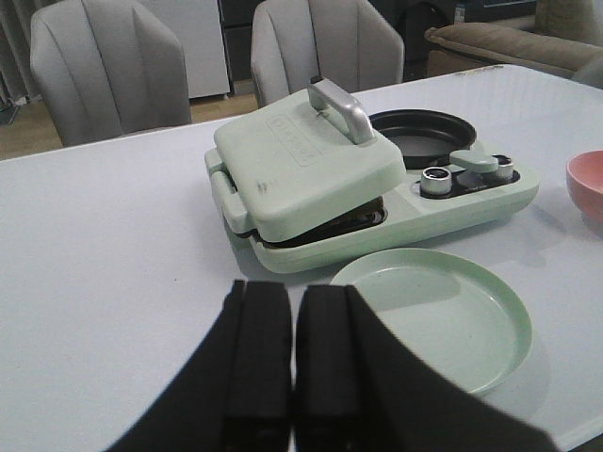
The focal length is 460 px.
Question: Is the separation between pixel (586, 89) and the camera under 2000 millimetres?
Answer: yes

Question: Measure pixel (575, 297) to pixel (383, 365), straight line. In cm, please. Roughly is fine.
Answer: I get 46 centimetres.

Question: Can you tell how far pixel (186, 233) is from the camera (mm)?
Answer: Depth: 596 millimetres.

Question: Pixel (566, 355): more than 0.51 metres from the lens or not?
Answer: no

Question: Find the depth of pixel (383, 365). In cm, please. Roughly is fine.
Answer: Close to 8 centimetres.

